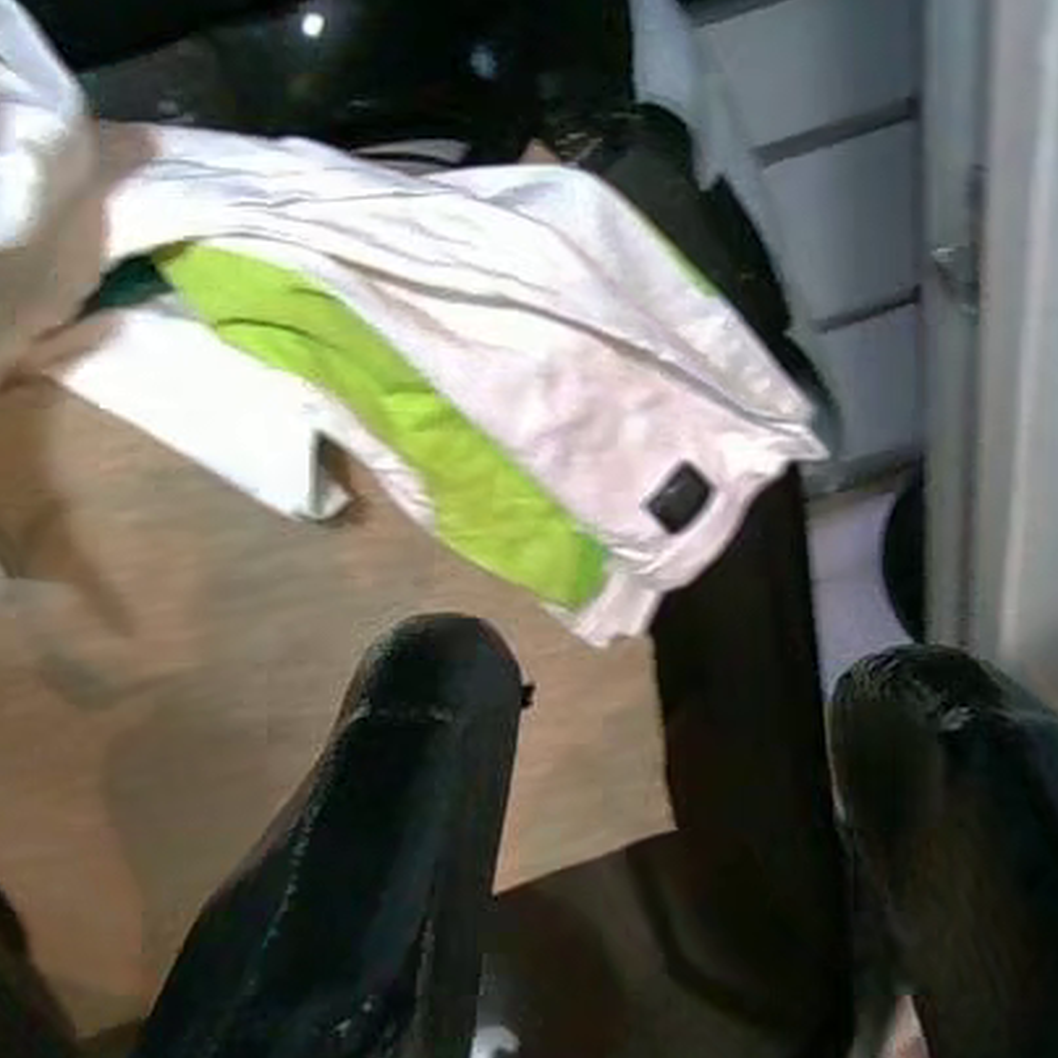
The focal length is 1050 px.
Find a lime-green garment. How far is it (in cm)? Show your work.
Pixel: (501, 519)
Edges: (204, 246), (588, 599)
Apparent size = sqrt((588 - 204)**2 + (599 - 246)**2) = 522 px
True size ~ 19.6 cm
Depth = focal length * true size / apparent size = 1050 * 19.6 / 522 = 39.4 cm
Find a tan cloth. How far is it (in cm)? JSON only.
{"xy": [116, 729], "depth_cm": 43.2}
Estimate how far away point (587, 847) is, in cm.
53.5
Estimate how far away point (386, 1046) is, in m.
0.056
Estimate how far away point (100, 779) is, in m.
0.444
